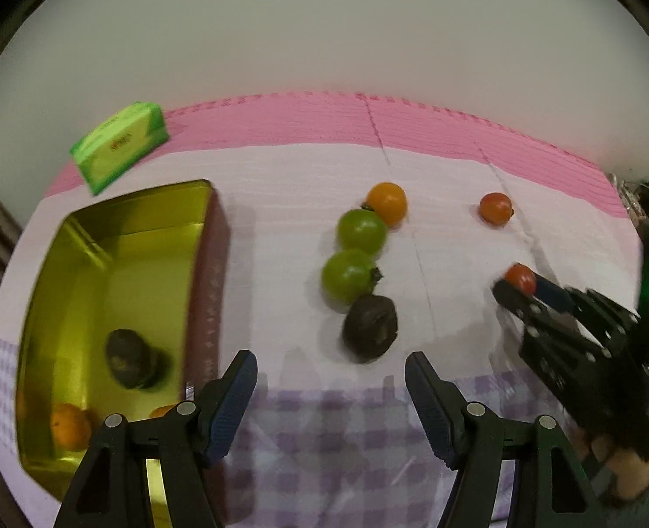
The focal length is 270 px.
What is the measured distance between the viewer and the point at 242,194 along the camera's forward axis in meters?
0.230

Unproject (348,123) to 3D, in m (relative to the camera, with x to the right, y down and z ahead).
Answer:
(0.029, -0.177, 0.303)

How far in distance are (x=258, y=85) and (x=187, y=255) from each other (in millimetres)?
304

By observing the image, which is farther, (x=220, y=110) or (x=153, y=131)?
(x=220, y=110)

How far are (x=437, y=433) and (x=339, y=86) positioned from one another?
42.6 cm

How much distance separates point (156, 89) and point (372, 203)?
0.417 meters

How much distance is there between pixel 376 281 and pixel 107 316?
210mm

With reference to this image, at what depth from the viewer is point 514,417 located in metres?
0.130

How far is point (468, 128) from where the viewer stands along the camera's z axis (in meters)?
0.328

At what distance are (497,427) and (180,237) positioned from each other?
236 millimetres

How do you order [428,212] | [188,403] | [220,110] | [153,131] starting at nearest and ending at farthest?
[188,403], [428,212], [153,131], [220,110]

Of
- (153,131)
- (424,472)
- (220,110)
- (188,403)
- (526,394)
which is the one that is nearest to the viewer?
(188,403)

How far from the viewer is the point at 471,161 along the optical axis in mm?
279

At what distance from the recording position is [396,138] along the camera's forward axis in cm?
28.9

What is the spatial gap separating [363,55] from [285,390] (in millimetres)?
417

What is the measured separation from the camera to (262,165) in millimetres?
254

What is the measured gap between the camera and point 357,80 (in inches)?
13.15

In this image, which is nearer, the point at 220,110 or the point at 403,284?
the point at 403,284

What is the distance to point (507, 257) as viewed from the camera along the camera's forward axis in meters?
0.203

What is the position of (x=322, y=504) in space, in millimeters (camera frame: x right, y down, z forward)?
(-2, 134, 106)

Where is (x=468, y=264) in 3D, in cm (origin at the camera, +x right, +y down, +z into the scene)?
(11.7, -0.1, 19.7)

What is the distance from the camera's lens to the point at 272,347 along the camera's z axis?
0.521 ft

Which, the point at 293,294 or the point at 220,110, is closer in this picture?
the point at 293,294
